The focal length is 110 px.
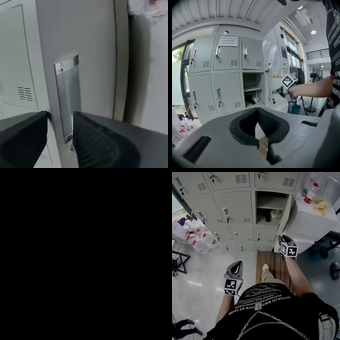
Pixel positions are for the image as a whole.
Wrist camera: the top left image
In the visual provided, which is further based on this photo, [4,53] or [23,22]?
[4,53]

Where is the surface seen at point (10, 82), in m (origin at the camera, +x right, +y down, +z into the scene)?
(-0.319, 0.006, 0.437)

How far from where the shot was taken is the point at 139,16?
26.4cm

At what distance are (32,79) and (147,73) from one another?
372 mm

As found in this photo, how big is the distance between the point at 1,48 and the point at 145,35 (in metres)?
0.506

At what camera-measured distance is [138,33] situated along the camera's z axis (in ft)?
0.930

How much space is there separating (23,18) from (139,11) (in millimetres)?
381

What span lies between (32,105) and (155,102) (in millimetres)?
437

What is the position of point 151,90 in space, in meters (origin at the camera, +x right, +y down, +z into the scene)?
(0.164, 0.021, 0.275)

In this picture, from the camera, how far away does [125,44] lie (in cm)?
28.6

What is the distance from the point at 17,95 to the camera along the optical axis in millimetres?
457

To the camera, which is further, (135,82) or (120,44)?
(135,82)

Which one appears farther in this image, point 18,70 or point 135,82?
point 18,70

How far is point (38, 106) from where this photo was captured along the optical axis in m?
0.454

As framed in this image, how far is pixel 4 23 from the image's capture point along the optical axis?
1.062 feet

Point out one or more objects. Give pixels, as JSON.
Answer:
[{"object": "locker door", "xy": [82, 15]}, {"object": "metal handle plate", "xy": [68, 90]}]

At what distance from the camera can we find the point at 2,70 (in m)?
0.418

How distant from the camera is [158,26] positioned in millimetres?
206
